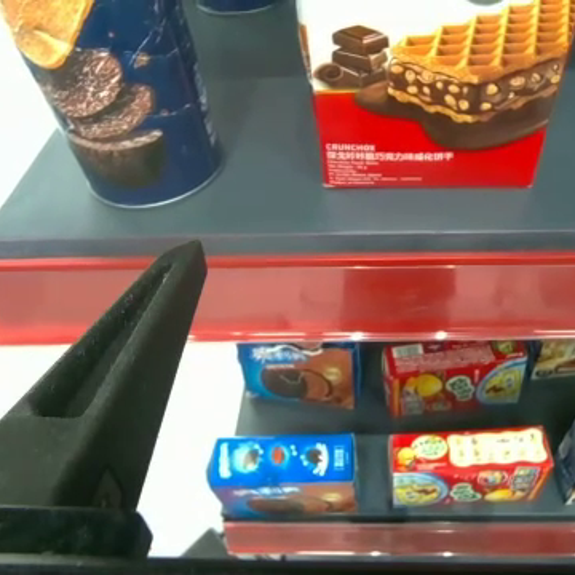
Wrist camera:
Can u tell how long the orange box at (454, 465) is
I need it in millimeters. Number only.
151
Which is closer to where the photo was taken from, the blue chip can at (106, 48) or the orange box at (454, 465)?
blue chip can
